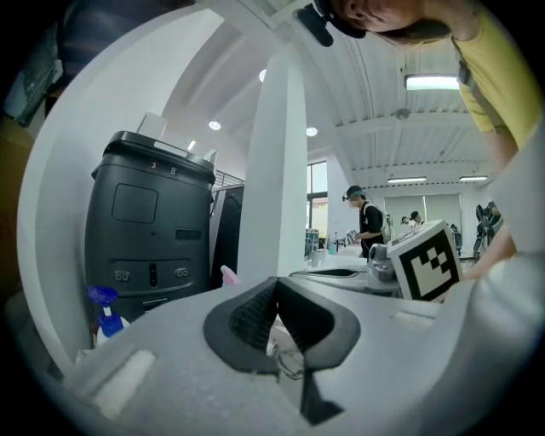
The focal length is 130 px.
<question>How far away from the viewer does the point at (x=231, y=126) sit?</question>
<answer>roughly 4636 millimetres</answer>
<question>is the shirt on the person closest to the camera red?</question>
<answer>no, it's yellow</answer>
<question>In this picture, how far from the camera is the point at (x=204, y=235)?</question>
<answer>roughly 559 millimetres</answer>
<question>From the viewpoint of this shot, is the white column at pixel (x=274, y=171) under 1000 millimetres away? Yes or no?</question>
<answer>yes</answer>
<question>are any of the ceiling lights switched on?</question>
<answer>yes, they're lit</answer>
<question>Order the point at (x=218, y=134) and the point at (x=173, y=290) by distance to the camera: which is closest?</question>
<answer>the point at (x=173, y=290)</answer>
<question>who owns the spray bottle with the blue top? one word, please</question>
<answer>unknown</answer>
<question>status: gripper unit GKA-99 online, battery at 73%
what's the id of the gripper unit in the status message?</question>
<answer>the gripper unit's id is GKA-99.</answer>
